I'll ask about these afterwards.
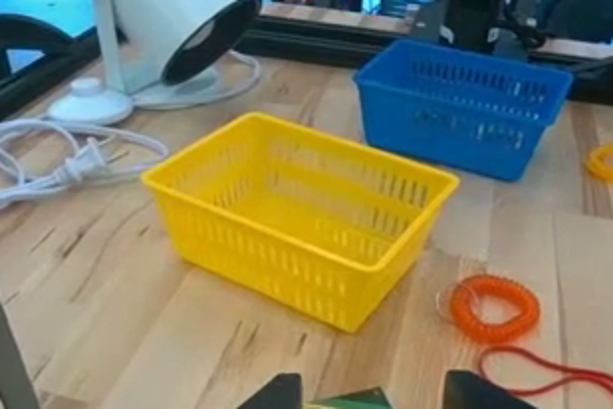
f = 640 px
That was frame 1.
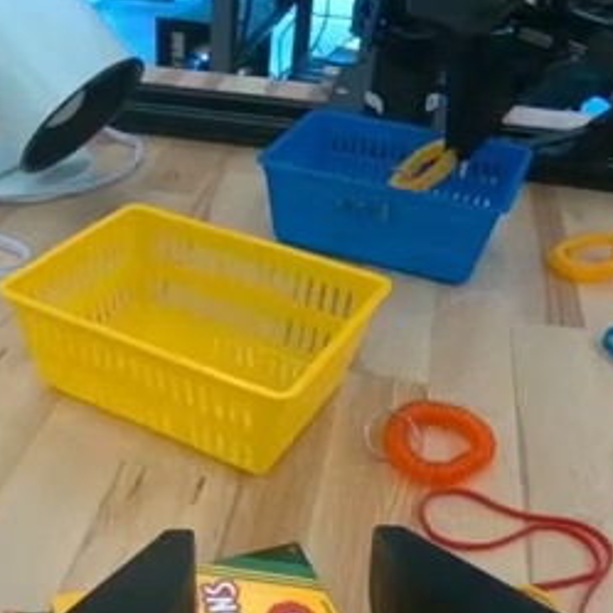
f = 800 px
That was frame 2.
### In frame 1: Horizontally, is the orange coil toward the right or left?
Right.

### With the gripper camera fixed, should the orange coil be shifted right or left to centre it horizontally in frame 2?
Left.

